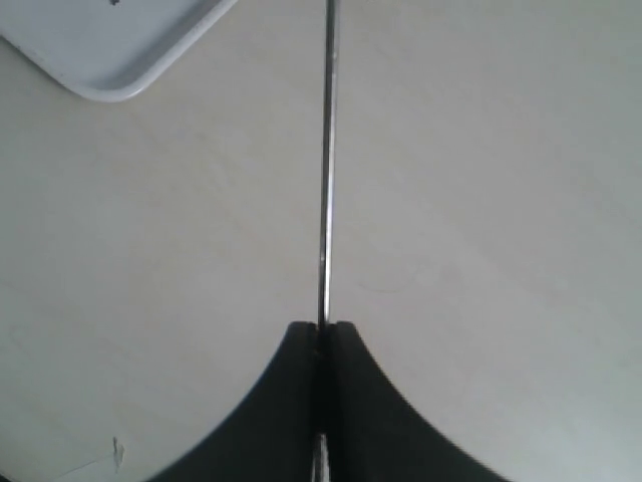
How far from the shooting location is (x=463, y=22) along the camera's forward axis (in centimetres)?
37.3

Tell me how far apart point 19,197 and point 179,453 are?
166 millimetres

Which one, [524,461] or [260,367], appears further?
[524,461]

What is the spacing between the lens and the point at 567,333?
13.79 inches

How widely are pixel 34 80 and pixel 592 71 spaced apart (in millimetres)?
398

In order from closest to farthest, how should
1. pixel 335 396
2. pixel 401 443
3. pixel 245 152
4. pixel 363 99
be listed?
pixel 401 443 → pixel 335 396 → pixel 245 152 → pixel 363 99

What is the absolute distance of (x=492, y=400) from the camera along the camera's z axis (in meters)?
0.327

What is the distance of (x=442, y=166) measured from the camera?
347mm

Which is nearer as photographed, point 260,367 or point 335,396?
point 335,396

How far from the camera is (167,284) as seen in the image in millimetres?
287

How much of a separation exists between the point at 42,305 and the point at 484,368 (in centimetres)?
27.0

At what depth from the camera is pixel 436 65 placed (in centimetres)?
36.0

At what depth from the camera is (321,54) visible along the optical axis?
0.337m

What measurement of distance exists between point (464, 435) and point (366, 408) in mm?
275

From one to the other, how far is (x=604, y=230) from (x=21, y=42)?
40.9 centimetres

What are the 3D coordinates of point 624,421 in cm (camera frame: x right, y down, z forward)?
(21.5, 14.0, 35.1)

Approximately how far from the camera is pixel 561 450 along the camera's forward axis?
0.334 m

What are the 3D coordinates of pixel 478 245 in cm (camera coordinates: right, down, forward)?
(11.1, 1.6, 34.4)

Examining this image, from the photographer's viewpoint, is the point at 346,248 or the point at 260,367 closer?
the point at 260,367

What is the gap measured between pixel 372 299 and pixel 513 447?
134 millimetres

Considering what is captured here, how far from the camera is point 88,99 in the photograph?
0.293 metres

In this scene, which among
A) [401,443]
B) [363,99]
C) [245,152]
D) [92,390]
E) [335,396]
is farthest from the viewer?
[363,99]

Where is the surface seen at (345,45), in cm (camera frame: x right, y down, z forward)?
(1.8, -12.2, 34.3)
